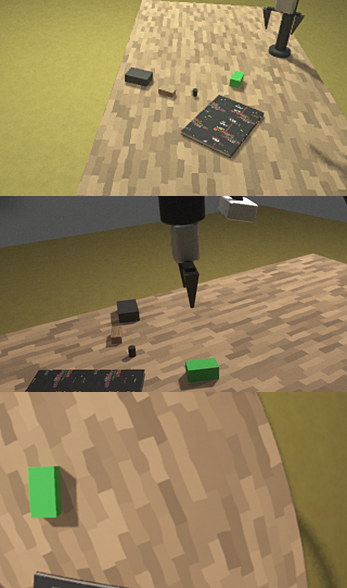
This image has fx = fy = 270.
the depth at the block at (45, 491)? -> Around 299 mm
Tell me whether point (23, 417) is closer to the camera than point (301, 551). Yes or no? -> Yes
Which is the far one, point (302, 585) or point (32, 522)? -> Point (302, 585)
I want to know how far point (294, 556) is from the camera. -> Around 401 mm
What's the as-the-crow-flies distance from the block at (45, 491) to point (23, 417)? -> Around 113 mm
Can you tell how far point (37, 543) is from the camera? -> Around 330 mm
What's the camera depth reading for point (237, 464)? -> Around 369 mm
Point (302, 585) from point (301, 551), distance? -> Around 63 mm
